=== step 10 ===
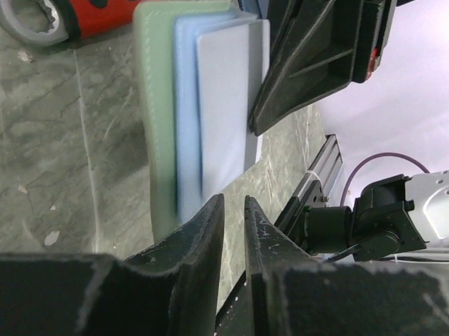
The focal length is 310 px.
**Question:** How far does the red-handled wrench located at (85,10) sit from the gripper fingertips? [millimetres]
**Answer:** 140

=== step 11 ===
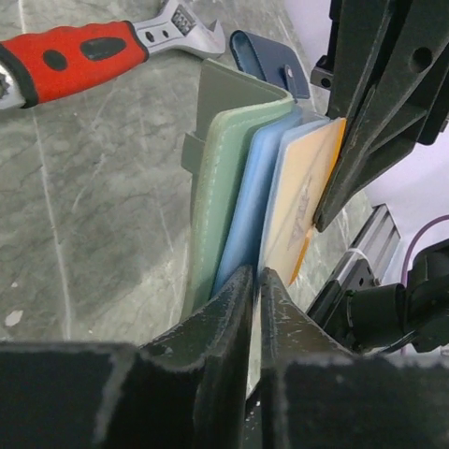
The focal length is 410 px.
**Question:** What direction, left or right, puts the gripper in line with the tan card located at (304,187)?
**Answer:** right

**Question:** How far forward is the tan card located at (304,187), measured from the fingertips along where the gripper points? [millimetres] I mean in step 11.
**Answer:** 26

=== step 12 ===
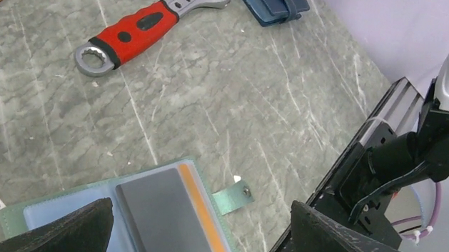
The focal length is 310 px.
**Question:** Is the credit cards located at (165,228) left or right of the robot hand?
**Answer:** left

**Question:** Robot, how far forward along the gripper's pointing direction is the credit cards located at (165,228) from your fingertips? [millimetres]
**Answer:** 35

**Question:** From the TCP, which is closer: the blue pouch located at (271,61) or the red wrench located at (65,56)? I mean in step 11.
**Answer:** red wrench

